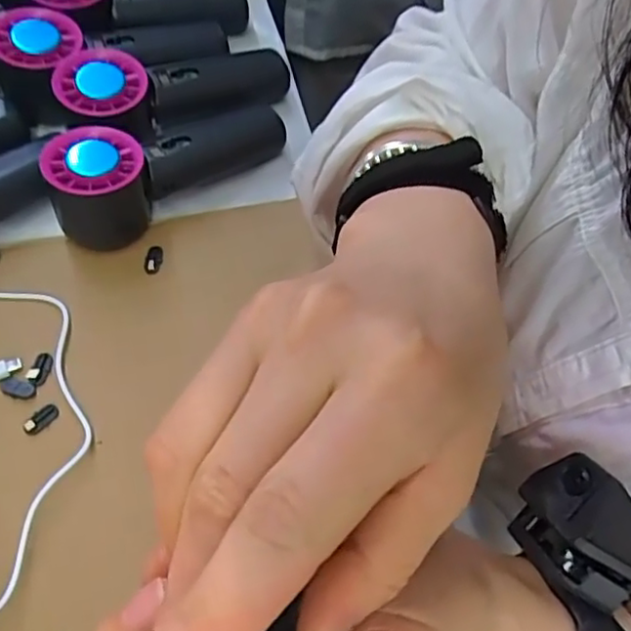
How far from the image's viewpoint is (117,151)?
38.0cm

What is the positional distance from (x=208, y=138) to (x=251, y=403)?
1.022ft

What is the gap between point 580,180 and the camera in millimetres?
277

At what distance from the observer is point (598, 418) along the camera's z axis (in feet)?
0.934

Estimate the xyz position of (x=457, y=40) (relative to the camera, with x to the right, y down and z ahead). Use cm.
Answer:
(6.9, -13.4, 31.6)

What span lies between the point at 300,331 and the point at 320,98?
2.687ft

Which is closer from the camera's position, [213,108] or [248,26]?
[213,108]

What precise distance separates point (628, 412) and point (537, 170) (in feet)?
0.383

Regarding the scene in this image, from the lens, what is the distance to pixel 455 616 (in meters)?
0.166

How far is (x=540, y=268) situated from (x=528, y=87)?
83mm

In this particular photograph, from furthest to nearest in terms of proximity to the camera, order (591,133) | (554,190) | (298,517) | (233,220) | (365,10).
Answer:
(365,10), (233,220), (554,190), (591,133), (298,517)

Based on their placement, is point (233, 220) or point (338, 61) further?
point (338, 61)

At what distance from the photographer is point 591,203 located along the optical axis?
27.1cm

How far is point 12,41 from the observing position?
40.9cm

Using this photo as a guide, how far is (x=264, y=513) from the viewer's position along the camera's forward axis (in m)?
0.117

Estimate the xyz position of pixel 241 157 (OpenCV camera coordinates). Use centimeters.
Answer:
(-4.9, -10.5, 43.1)

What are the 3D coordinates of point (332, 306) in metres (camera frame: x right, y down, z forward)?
(0.004, -0.002, 0.137)

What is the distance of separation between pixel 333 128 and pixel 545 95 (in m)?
0.095

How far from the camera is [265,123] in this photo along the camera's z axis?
1.417ft

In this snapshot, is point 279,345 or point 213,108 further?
point 213,108

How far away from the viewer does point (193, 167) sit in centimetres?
41.3

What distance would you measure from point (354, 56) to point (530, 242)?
64.2 cm

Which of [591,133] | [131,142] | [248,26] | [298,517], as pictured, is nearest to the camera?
[298,517]
